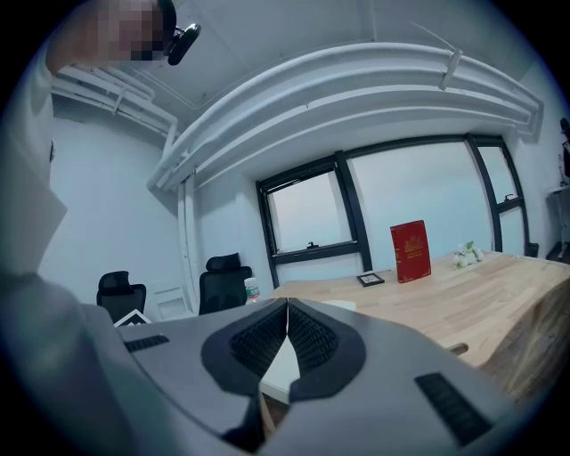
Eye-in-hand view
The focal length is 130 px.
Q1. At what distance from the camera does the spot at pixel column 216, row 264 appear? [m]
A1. 1.123 m

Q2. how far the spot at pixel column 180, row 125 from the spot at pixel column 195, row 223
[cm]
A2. 171.9 cm

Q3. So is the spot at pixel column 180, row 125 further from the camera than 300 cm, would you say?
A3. nope

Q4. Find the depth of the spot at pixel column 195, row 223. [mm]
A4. 1333 mm

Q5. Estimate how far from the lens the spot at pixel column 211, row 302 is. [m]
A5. 0.948 m

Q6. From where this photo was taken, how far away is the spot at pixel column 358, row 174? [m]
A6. 1.123 m

